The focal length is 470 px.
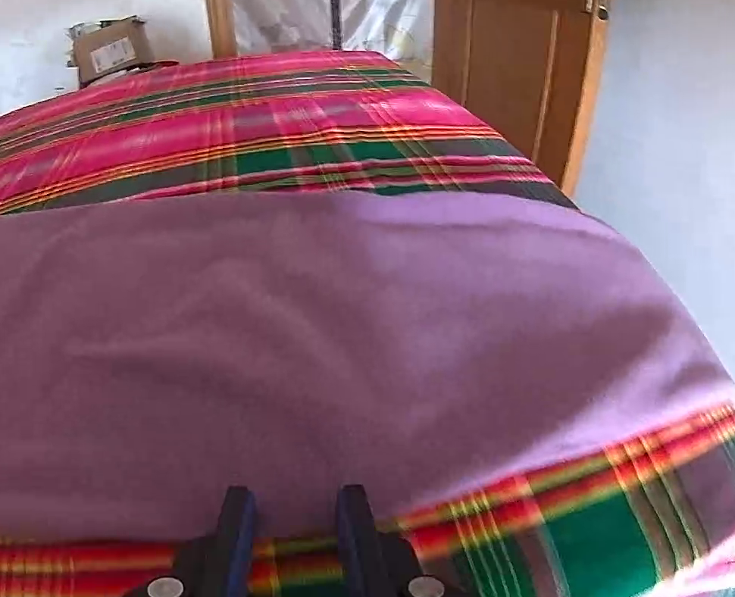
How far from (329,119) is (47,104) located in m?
0.51

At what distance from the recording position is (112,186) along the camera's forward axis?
0.29 metres

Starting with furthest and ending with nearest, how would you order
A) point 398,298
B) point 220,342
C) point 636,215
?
point 636,215 → point 398,298 → point 220,342

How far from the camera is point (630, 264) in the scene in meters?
0.21

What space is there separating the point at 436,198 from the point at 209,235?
0.11 meters

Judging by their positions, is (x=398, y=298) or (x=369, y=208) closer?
(x=398, y=298)

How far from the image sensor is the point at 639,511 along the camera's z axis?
0.12 meters

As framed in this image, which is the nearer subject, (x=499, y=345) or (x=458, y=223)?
(x=499, y=345)

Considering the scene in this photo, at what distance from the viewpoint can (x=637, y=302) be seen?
0.19 meters

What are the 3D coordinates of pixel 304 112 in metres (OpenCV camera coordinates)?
(-0.051, -0.168, 0.391)

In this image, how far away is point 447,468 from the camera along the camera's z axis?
131 mm

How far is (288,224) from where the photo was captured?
0.21m

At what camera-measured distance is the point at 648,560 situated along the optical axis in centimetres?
11.2

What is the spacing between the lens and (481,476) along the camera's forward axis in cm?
13.0

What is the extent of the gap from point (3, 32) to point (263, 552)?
172.0 cm

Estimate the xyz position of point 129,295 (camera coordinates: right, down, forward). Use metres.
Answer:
(-0.098, -0.004, 0.176)

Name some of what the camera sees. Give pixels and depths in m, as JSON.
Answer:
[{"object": "purple cloth", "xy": [226, 332], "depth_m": 0.162}]

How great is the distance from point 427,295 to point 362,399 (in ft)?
0.19
